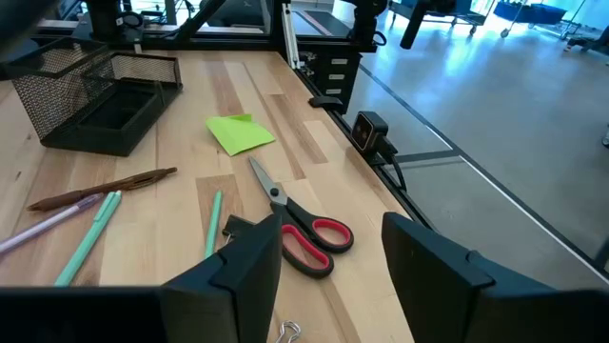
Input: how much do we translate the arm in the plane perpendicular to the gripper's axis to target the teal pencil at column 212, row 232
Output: 10.6 centimetres to the left, 10.5 centimetres down
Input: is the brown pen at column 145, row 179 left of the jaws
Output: yes
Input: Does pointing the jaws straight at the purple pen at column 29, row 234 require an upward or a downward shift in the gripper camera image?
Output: down
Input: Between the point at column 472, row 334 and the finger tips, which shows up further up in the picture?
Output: the finger tips
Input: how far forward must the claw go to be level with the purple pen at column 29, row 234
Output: 14.6 centimetres
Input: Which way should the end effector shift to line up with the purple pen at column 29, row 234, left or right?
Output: left
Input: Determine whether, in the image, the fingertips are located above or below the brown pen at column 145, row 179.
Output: below
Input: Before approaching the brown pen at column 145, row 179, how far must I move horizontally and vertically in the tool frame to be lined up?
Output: 19.9 centimetres to the left, 7.1 centimetres down
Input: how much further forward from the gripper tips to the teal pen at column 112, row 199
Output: 19.8 centimetres
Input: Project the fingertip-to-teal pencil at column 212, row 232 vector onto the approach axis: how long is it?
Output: 17.5 centimetres
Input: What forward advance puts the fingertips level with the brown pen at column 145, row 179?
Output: 23.5 centimetres
